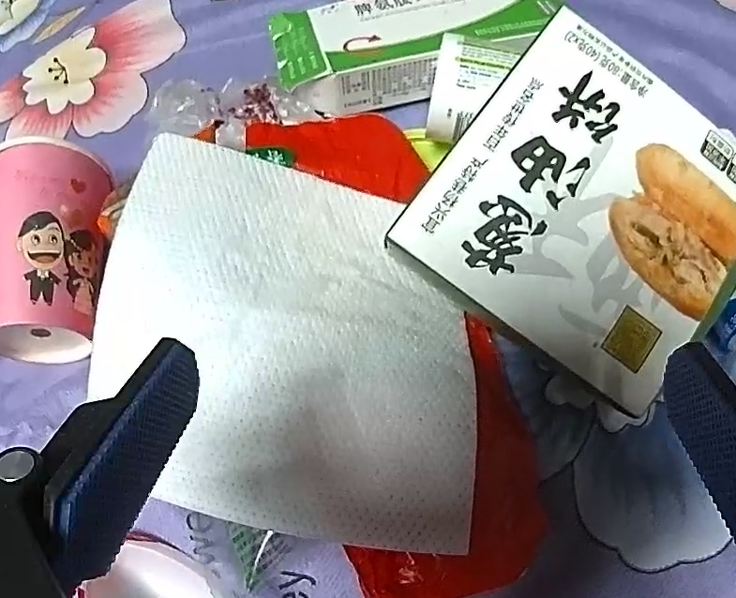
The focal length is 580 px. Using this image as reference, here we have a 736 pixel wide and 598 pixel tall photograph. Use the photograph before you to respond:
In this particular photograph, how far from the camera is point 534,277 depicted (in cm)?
16.0

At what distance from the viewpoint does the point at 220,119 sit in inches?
10.08

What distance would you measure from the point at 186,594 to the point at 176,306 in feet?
0.35

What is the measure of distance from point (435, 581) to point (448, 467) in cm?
3.9

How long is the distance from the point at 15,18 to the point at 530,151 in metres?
0.51

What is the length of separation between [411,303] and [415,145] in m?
0.10

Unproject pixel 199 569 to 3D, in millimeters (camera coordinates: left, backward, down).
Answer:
(64, -193, 103)

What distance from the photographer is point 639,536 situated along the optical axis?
184 millimetres

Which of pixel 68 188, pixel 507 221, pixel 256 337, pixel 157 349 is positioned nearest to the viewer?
pixel 157 349

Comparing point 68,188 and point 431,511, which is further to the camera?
point 68,188

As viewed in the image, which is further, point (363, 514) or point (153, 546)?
point (153, 546)

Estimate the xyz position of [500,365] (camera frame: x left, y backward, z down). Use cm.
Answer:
(-5.0, -21.6, 2.6)

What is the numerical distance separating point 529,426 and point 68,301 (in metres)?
0.19

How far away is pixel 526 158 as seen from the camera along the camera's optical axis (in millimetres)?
160

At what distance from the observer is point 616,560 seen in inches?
7.17

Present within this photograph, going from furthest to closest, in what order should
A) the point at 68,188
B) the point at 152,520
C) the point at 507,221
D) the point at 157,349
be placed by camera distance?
the point at 68,188
the point at 152,520
the point at 507,221
the point at 157,349

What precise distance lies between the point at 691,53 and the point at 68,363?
0.38 metres

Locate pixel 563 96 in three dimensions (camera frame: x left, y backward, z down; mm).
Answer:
(-59, -160, -61)

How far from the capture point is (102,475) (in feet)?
0.26

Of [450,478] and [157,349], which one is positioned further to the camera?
[450,478]

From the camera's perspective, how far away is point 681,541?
18.0cm

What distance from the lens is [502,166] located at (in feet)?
0.53

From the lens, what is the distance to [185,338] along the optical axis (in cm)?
18.0
